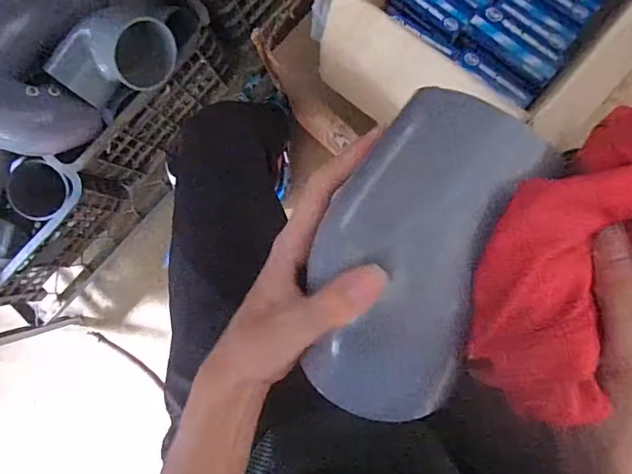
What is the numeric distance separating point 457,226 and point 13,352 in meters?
1.134

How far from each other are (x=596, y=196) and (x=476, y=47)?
0.456 m

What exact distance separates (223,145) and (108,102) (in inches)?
10.85

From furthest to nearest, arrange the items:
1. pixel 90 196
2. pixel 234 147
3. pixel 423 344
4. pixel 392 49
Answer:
pixel 90 196 → pixel 234 147 → pixel 392 49 → pixel 423 344

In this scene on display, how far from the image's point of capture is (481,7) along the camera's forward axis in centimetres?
60.4

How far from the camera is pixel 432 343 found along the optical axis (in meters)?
0.251

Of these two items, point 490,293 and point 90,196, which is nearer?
point 490,293

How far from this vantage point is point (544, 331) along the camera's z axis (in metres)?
0.205

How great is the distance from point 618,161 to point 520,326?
7.4cm

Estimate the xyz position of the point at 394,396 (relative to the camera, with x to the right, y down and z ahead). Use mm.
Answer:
(43, 89, 267)

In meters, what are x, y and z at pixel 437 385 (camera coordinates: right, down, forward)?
(0.064, 0.080, 0.259)

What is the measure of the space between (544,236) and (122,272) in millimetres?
1024

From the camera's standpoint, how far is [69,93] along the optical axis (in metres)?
0.662

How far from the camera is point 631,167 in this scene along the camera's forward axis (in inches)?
7.50

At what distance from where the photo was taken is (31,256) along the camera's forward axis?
0.774m

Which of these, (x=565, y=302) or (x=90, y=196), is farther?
(x=90, y=196)

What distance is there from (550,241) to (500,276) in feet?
0.077

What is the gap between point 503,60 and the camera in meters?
0.583

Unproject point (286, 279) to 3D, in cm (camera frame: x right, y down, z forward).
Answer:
(-1.6, 2.4, 26.1)

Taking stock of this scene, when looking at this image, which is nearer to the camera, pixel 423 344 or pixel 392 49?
pixel 423 344

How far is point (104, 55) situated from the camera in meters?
0.657

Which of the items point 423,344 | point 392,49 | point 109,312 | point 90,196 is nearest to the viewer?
point 423,344

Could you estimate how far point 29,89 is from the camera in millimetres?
639
